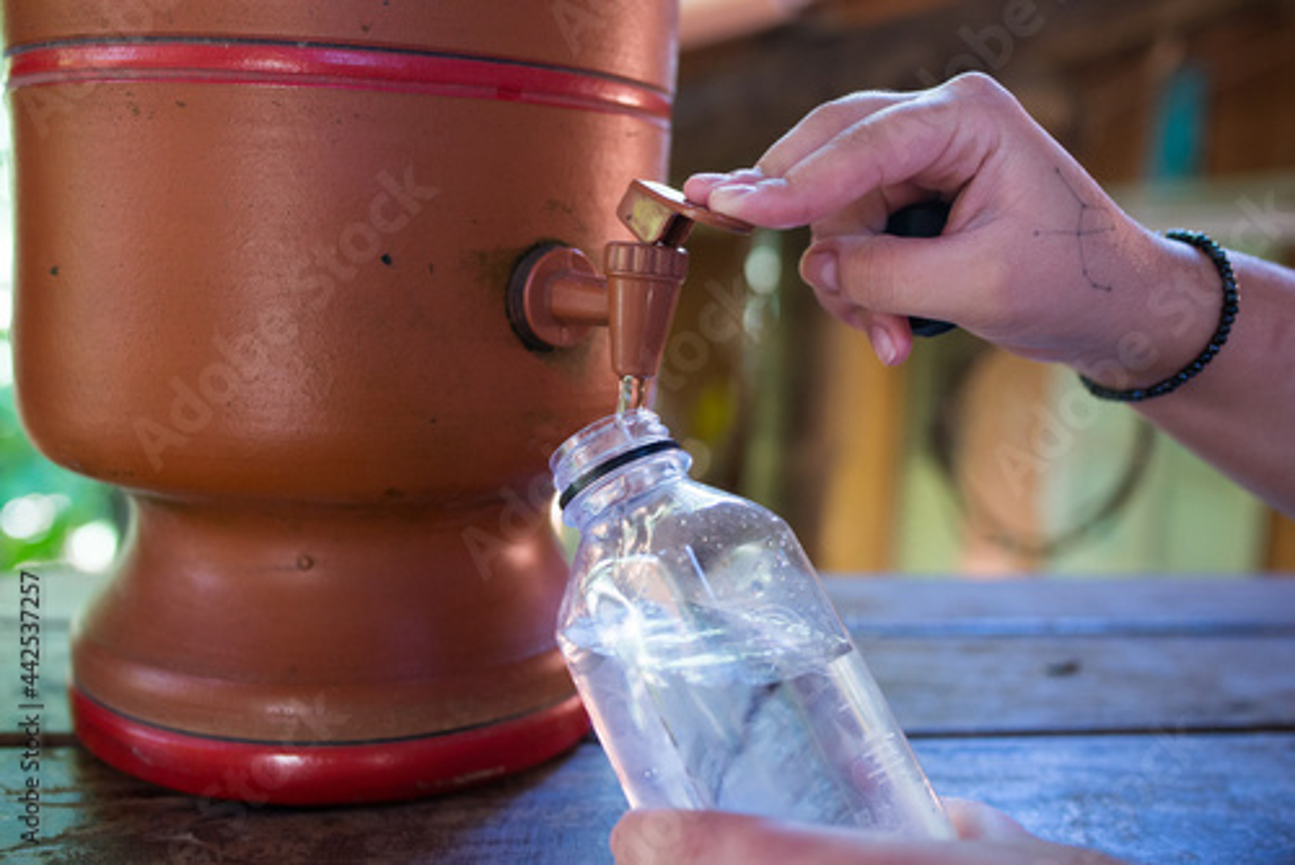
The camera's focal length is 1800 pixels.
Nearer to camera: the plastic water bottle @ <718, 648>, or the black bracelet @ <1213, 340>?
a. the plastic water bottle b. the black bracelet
a.
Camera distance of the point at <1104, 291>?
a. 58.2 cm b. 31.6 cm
a.
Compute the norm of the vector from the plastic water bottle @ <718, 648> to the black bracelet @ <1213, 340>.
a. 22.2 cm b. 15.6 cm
a.
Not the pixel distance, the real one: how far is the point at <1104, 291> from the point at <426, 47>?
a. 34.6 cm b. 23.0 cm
b.
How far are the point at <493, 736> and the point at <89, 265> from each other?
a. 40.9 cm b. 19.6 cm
b.
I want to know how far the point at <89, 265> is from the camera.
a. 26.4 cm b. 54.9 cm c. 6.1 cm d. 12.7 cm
b.
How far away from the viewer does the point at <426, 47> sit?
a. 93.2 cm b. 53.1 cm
b.
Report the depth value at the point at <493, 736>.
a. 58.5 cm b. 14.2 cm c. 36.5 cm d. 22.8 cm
a.
